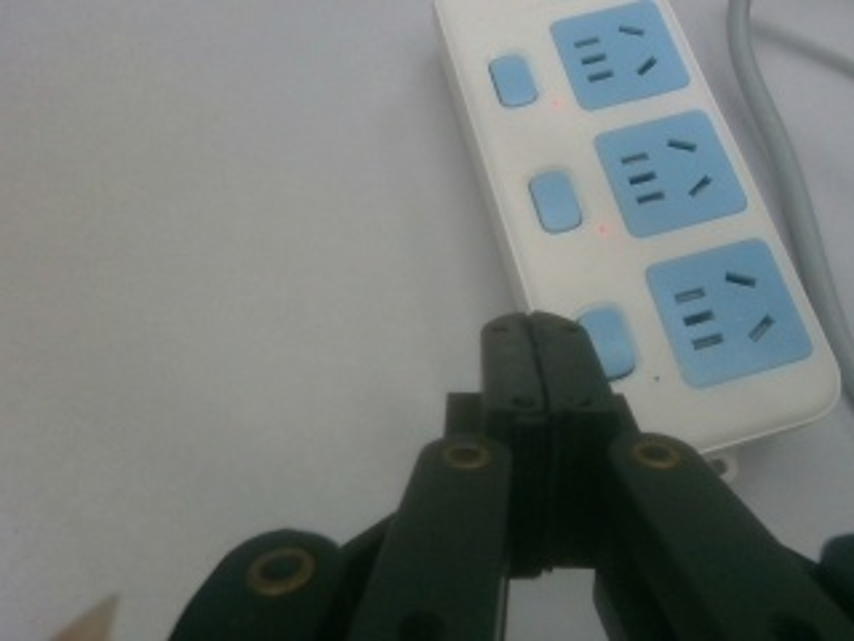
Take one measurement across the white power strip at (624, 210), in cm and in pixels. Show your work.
Physical span ≈ 7.2 cm
Endpoints: (509, 262), (740, 158)
Span in pixels = √((740 − 509)² + (262 − 158)²) = 253 px
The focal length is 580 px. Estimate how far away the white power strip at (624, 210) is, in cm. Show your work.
Depth = focal length × physical span ÷ span in pixels = 580 × 7.2 ÷ 253 = 16.5 cm
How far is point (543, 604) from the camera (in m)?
0.157
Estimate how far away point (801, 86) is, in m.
0.199
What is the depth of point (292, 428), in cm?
17.2
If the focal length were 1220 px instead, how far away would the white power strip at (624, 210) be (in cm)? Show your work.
Depth = focal length × physical span ÷ span in pixels = 1220 × 7.2 ÷ 253 = 34.7 cm
